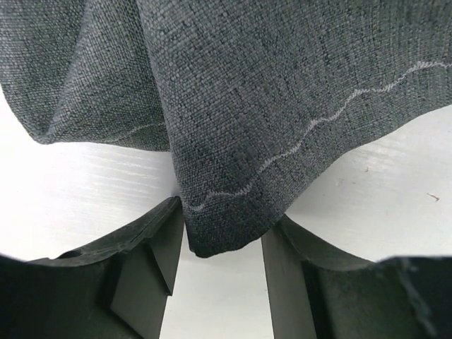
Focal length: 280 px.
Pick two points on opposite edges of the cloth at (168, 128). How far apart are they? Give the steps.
Real size ≈ 14.7 cm
Edge pixels: (25, 128), (397, 128)
Size in the image = 397 − 25 = 372 px
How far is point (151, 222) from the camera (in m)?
0.103
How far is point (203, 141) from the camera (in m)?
0.091
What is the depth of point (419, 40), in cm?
9.6
